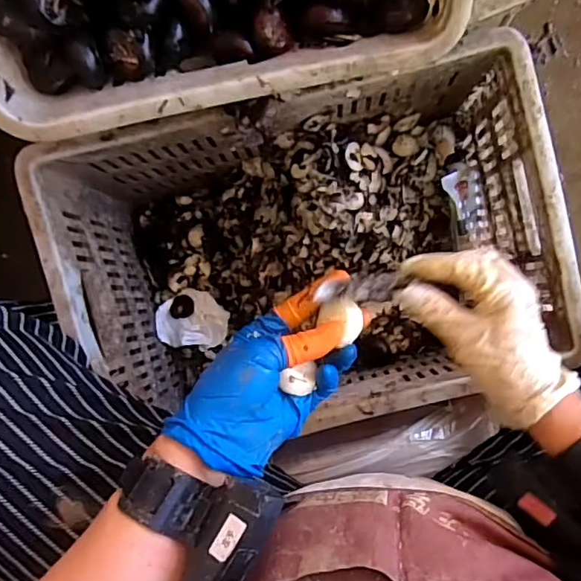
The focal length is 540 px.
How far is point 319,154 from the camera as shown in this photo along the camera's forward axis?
573 millimetres

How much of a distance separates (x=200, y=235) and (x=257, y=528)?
483 mm

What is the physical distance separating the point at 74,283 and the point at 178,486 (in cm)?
27.7

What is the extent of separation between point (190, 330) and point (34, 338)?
0.960ft

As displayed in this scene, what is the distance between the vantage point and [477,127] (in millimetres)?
611

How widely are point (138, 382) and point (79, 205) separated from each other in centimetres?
19.7

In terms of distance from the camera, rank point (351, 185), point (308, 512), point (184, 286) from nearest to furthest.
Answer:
point (308, 512) → point (351, 185) → point (184, 286)

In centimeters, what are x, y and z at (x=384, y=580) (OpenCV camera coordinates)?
(5.4, 16.6, 29.2)

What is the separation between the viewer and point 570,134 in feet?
2.429

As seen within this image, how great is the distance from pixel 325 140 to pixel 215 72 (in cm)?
17.5

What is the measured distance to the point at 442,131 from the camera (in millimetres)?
652

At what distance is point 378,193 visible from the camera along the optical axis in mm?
614

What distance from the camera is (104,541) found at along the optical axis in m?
0.296

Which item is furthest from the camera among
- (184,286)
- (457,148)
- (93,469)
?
(184,286)

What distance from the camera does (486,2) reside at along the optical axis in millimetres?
449

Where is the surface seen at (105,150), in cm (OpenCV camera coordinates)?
(-16.6, -12.5, 51.8)

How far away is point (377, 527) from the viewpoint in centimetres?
31.8

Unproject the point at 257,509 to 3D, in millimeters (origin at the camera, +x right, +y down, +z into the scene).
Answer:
(-18, 120, 287)

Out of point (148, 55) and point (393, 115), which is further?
point (393, 115)

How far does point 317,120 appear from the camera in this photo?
54.6 cm

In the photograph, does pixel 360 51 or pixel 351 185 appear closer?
pixel 360 51

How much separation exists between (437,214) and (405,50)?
0.285 meters
